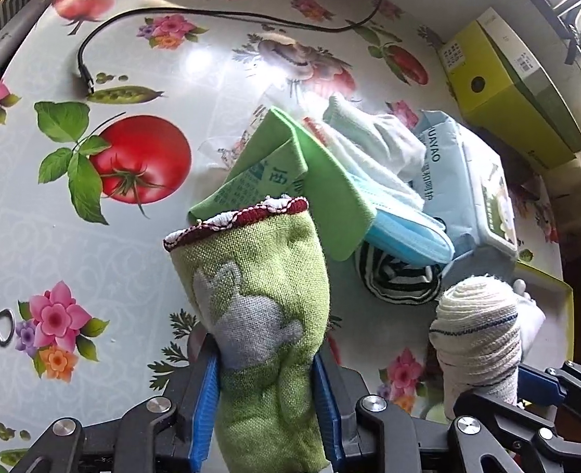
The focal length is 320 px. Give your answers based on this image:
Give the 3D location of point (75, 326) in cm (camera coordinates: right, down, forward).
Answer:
(-12.2, 5.0, 14.7)

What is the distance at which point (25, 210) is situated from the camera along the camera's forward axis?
0.148 metres

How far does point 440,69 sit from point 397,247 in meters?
0.383

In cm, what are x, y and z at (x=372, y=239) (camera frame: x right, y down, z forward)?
(5.0, 0.1, 19.1)

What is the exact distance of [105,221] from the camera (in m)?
0.170

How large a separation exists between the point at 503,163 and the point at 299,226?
424 millimetres

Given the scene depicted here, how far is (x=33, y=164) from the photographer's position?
156 millimetres

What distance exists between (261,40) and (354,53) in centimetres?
11.4

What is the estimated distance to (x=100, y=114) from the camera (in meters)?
0.184

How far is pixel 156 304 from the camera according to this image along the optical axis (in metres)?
0.170

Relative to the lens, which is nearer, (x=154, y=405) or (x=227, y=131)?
(x=154, y=405)

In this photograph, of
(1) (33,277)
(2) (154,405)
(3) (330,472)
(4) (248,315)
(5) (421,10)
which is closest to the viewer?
(2) (154,405)

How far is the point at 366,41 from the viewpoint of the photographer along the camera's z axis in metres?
0.336

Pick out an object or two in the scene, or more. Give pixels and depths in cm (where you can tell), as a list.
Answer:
- yellow-green box (509, 85): 30.2 cm
- black cable (212, 12)
- rolled green towel (259, 309): 9.9 cm

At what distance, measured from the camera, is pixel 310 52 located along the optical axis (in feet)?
0.930

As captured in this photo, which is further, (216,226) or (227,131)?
(227,131)

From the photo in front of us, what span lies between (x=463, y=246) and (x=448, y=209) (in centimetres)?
3.2

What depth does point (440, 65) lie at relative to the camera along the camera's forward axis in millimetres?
411
